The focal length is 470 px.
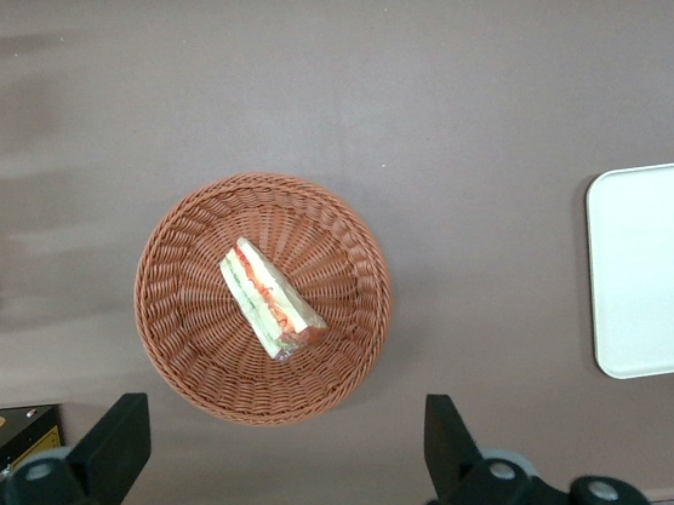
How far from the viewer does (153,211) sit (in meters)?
0.57

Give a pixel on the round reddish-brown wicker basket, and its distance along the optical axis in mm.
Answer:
[176,317], 572 mm

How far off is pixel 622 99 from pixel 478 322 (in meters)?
0.32

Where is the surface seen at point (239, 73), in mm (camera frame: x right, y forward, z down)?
(-117, 558, -215)

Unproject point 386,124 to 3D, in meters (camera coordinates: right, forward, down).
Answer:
(0.059, 0.570, -0.156)

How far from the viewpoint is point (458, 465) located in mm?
113

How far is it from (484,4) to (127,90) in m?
0.44

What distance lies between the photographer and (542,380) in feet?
2.01

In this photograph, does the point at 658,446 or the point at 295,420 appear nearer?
the point at 295,420

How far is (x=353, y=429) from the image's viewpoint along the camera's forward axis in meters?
0.61

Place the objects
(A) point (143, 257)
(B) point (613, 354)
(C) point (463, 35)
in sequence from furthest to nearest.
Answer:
(B) point (613, 354) > (C) point (463, 35) > (A) point (143, 257)

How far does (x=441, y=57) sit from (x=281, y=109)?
20.2 cm

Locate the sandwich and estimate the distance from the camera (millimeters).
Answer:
(272, 298), 490 millimeters

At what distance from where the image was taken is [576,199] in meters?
0.59

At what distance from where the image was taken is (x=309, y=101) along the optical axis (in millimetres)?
564

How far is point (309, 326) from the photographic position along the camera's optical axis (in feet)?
1.56

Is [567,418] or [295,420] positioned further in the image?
[567,418]

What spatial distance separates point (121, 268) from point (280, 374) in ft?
0.78

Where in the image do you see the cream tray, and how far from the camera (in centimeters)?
(650, 269), 59.8 centimeters

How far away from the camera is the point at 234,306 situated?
1.868 feet
